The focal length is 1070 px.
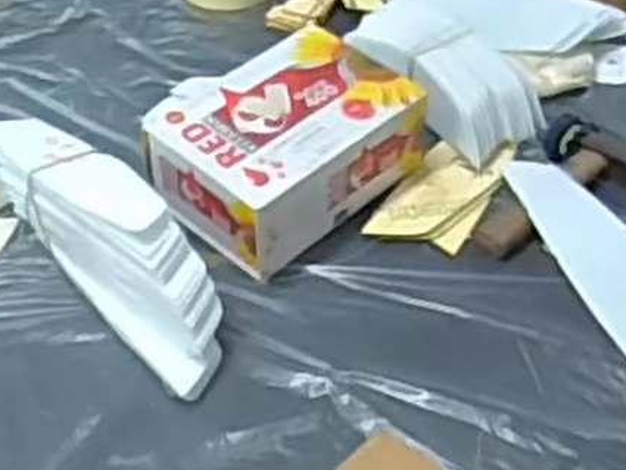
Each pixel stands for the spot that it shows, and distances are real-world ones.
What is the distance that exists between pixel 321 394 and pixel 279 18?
0.40 m

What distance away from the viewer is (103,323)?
637 mm

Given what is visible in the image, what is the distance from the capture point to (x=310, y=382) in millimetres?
606

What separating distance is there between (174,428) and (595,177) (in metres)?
0.34

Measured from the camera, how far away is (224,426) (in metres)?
0.58

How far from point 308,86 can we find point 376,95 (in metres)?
0.04

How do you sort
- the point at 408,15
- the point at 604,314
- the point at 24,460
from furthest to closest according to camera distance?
the point at 408,15
the point at 604,314
the point at 24,460

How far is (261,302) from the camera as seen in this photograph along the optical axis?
25.75 inches

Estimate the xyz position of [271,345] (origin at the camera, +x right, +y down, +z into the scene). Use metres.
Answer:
(-0.024, 0.064, 0.625)

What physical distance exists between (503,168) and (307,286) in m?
0.17

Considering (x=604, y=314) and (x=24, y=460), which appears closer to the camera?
(x=24, y=460)

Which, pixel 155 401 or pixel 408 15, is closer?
pixel 155 401

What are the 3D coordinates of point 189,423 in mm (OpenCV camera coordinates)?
(-68, 102, 586)

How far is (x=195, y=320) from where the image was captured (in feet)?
1.96

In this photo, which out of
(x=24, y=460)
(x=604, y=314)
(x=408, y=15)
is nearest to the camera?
(x=24, y=460)

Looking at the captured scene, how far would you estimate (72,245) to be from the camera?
641 mm

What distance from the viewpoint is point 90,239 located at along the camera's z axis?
0.62 m

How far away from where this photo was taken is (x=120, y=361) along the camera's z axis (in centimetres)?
61.7

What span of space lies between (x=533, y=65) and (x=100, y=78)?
34.0 cm

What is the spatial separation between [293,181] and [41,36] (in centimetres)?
36.4

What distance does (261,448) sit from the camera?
0.58 m

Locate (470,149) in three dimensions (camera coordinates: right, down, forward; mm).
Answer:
(106, -58, 731)
